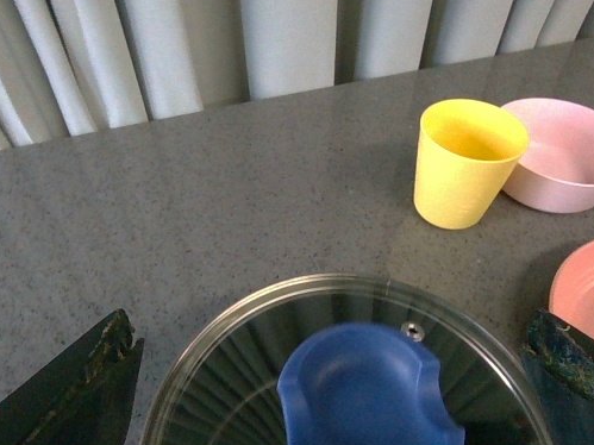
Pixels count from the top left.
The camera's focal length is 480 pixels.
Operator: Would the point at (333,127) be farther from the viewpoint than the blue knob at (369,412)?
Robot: yep
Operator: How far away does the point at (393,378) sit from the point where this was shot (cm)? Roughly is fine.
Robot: 17 centimetres
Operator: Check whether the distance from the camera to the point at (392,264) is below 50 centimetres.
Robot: yep
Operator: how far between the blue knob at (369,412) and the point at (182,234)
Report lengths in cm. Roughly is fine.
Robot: 26 centimetres
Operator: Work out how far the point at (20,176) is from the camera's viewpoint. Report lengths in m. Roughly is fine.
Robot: 0.44 metres
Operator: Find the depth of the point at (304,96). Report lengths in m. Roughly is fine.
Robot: 0.54 metres
